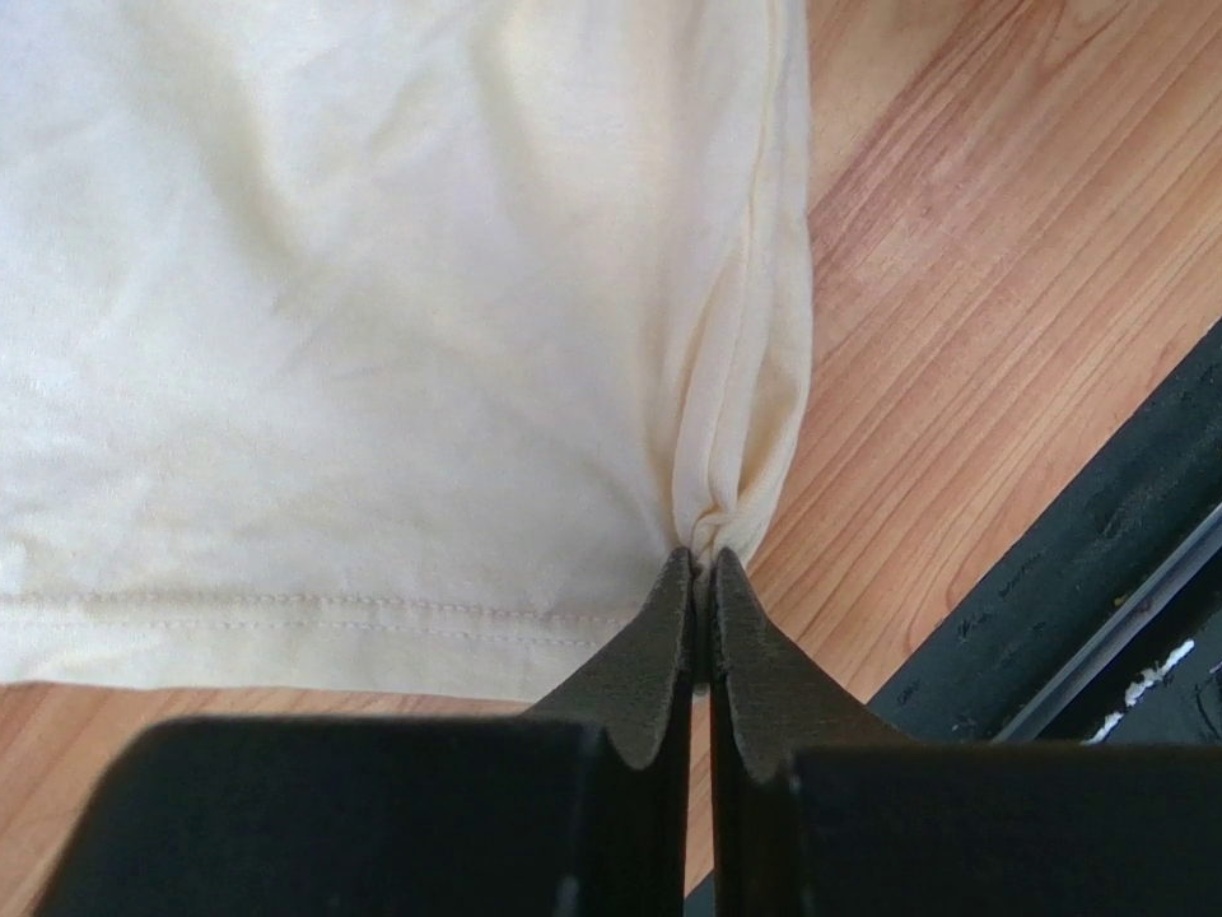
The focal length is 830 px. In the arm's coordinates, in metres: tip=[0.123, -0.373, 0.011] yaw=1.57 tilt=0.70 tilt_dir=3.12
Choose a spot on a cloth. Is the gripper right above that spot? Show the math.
Cloth: pixel (349, 263)
Going straight down, the gripper lands at: (705, 564)
Error right in the picture ≈ -0.060 m
Error up in the picture ≈ 0.054 m
Picture right, in the arm's axes = (cos(yaw), sin(yaw)) = (cos(1.57), sin(1.57)) = (0.001, 1.000)
Picture up, in the arm's axes = (-sin(yaw), cos(yaw)) = (-1.000, 0.001)
Move = error right * picture right + error up * picture up = -0.060 * (0.001, 1.000) + 0.054 * (-1.000, 0.001) = (-0.054, -0.060) m
New position = tip + move = (0.123, -0.373) + (-0.054, -0.060) = (0.069, -0.433) m
Distance to move = sqrt((-0.054)^2 + (-0.060)^2) = 0.081 m
Lined up (within 0.02 m)? 0.081 >= 0.02, so no
